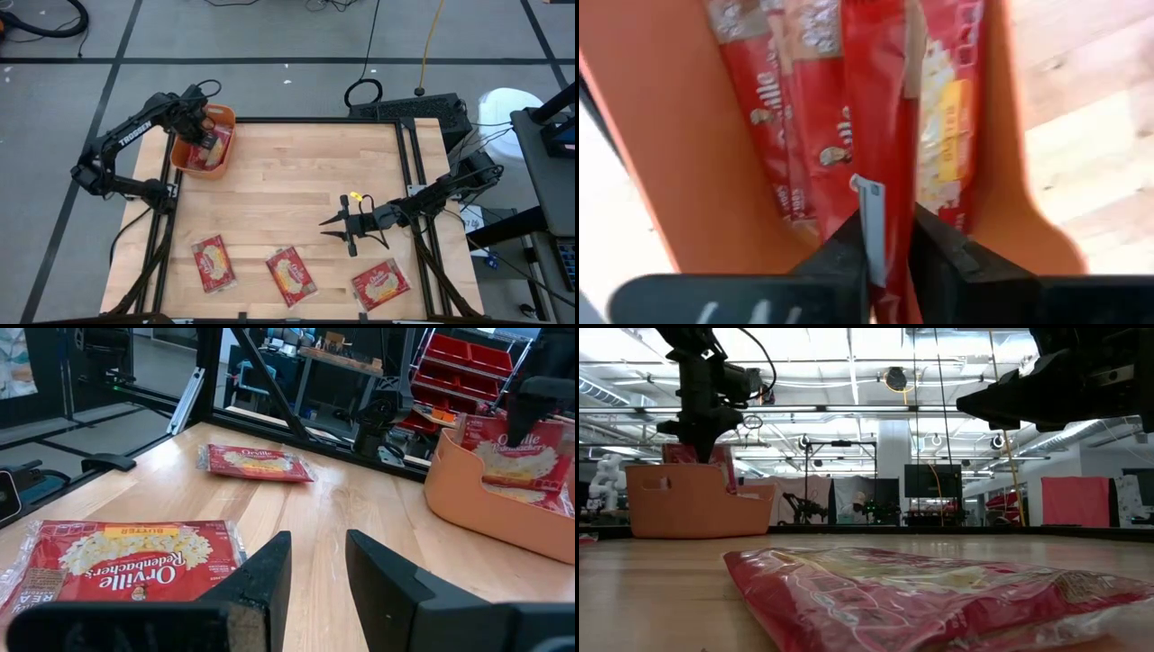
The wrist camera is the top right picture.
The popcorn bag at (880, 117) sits 2.3 in from the gripper's fingertips.
